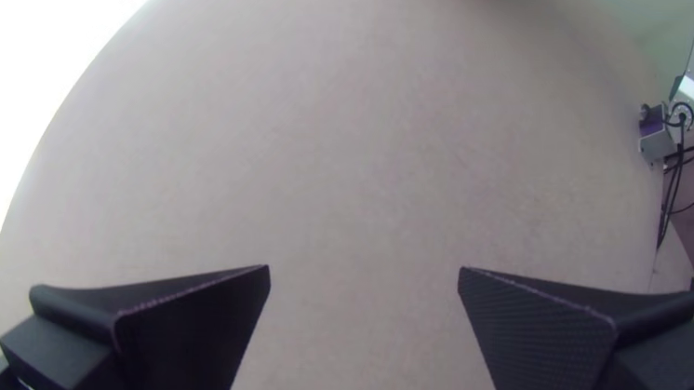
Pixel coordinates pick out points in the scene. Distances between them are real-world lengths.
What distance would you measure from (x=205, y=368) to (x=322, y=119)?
0.215 m

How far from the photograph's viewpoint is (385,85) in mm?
272

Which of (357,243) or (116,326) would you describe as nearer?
(116,326)

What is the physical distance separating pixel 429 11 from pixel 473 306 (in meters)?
0.318

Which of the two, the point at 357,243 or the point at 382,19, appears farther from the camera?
the point at 382,19

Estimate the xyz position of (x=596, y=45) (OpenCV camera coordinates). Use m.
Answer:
(0.414, -0.252, 0.371)

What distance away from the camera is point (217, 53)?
9.77 inches

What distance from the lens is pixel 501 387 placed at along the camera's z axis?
7.1 cm

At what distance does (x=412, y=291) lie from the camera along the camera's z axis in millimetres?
245

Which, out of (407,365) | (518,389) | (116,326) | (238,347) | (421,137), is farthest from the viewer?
(421,137)

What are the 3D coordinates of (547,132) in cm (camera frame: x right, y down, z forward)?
(22.3, -7.0, 30.3)

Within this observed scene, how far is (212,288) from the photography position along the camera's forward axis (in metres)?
0.074

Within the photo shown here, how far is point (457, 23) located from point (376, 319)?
311mm

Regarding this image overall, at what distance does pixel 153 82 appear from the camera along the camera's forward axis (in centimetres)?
23.3

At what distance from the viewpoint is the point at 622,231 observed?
0.309 m

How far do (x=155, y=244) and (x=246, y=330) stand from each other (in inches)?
6.61

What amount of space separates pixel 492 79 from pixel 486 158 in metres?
0.094

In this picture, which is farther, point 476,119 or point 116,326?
point 476,119

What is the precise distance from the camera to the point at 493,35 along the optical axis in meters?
0.313

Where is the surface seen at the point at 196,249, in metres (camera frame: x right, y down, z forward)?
(-0.113, 0.041, 0.220)

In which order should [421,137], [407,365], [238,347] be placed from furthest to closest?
[421,137] → [407,365] → [238,347]

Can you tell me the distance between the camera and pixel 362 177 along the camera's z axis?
25.3 centimetres

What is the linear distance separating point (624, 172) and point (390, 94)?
364mm
